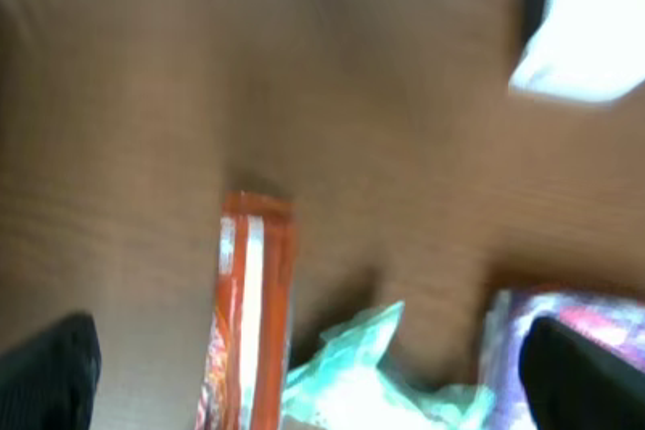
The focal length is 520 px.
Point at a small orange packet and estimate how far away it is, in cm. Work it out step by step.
Position in the image: (246, 356)
Edge pixels: (215, 318), (288, 328)
Span in pixels = sqrt((288 - 215)**2 + (328 - 318)**2) = 74 px
Physical span ~ 4.2 cm
Depth = focal length * physical span / span in pixels = 520 * 4.2 / 74 = 29.5 cm
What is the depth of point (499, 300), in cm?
34.5
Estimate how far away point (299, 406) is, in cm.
27.9
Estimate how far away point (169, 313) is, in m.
0.32
